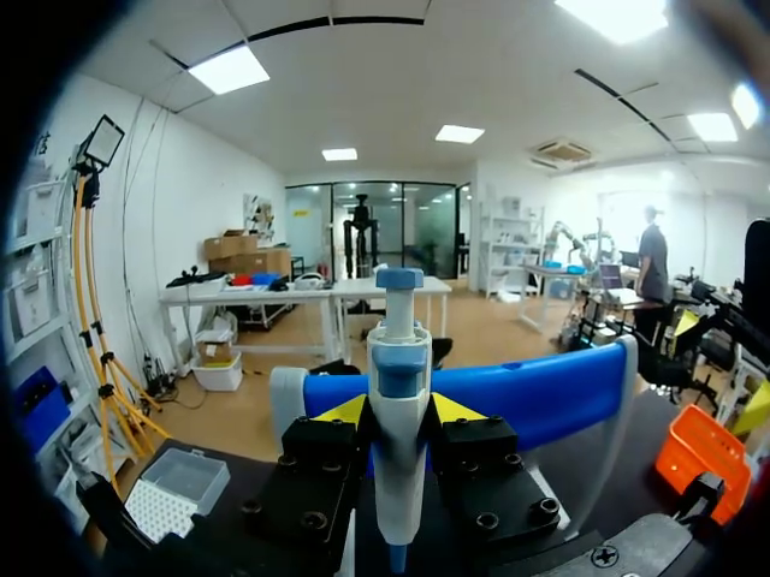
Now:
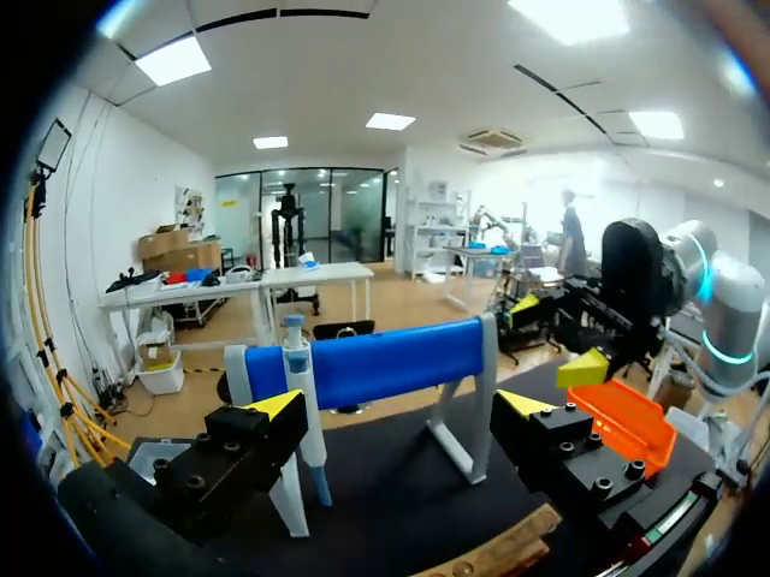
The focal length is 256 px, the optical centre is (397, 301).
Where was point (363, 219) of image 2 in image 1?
[437, 235]
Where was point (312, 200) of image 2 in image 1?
[384, 214]
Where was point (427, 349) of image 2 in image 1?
[571, 387]
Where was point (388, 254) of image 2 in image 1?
[461, 271]
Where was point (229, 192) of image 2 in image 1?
[300, 203]
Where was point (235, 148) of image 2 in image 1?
[303, 159]
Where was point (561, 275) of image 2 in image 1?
[640, 298]
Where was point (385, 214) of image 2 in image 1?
[459, 230]
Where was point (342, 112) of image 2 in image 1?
[411, 124]
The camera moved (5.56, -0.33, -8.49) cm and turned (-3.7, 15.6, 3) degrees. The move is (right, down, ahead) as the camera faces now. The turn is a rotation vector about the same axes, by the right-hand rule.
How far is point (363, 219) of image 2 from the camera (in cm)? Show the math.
Same point in image 1: (437, 235)
Lens distortion: small
Corrected for the turn = (437, 235) rotated by (3.7, -15.6, -3) degrees = (363, 217)
Parallax in y = 217 - 219 = -2 px, too small to triangulate
Estimated depth ≈ 564.1 cm
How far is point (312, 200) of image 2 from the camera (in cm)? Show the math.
Same point in image 1: (384, 214)
Lens distortion: too large to triangulate
Estimated depth ≈ 512.5 cm
